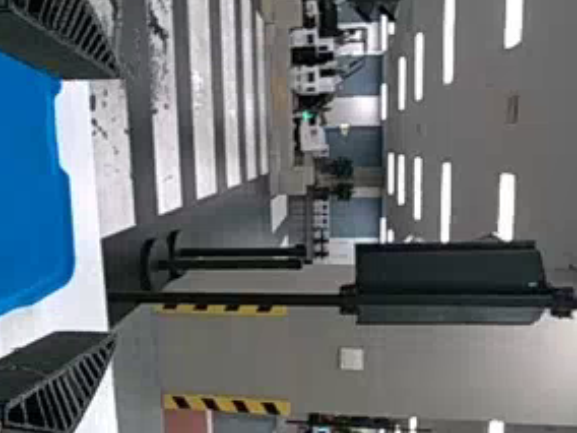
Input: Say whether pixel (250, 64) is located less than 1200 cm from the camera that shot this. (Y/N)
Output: Y
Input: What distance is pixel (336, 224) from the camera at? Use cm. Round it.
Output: That's 1259 cm.
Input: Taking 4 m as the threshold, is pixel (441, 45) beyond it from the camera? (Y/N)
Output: Y
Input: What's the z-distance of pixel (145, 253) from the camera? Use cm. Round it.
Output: 251 cm from the camera.
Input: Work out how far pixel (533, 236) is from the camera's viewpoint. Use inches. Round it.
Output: That's 145 in.
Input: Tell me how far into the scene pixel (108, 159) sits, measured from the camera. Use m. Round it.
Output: Its depth is about 2.09 m.
